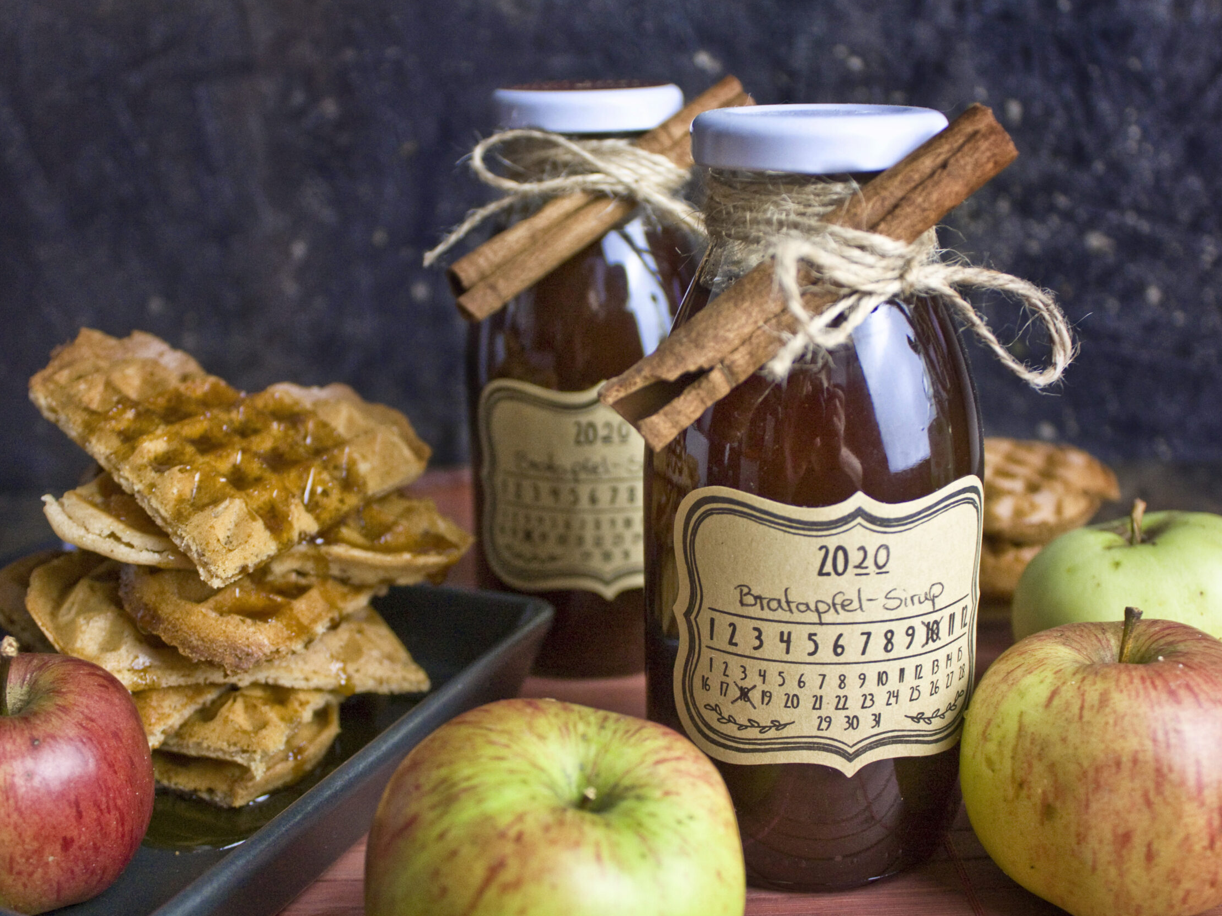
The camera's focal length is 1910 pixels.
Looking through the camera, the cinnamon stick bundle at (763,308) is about 0.334m away.
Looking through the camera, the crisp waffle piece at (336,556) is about 0.406m away.
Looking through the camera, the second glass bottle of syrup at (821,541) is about 0.341m away.
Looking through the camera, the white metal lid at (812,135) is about 0.324m away.
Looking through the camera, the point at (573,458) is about 0.433m away.
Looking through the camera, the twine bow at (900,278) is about 0.339m away.
